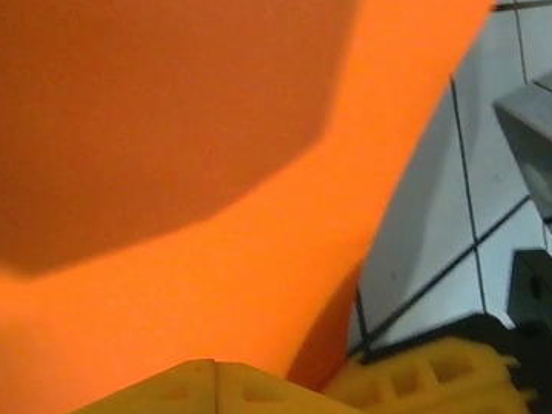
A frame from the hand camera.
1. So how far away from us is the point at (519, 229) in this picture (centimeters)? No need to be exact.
32 centimeters.
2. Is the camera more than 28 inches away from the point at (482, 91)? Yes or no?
No.
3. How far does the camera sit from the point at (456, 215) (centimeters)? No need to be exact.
26 centimeters.
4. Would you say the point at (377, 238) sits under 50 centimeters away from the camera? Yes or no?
Yes.
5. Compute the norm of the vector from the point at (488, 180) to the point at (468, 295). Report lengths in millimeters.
57 millimeters.
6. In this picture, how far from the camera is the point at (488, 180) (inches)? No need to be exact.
12 inches.
